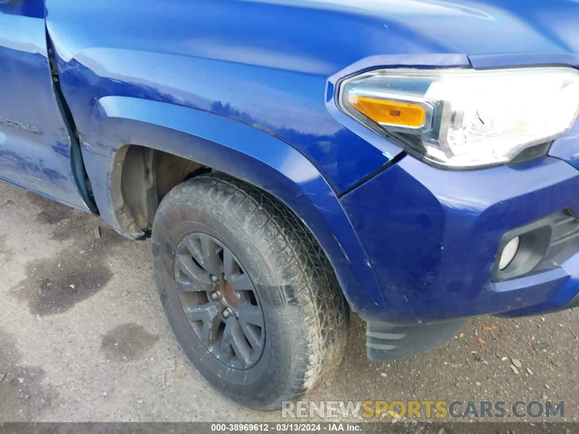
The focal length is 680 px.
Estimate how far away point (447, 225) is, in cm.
135.6
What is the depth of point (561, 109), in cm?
138.0
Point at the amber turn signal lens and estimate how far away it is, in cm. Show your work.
Position in the image: (390, 111)
Edge pixels: (349, 102), (425, 119)
Size in the image = √((425 − 349)² + (119 − 102)²) = 78 px
Actual size ≈ 15.7 cm
Distance = focal length × actual size ÷ size in the image = 680 × 15.7 ÷ 78 = 136.9 cm
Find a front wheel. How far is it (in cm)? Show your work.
Position in the image: (246, 291)
Edge pixels: (185, 182), (303, 394)
Size in the image = √((303 − 185)² + (394 − 182)²) = 243 px
Actual size ≈ 62.4 cm
Distance = focal length × actual size ÷ size in the image = 680 × 62.4 ÷ 243 = 174.6 cm
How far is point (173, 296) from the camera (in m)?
1.995
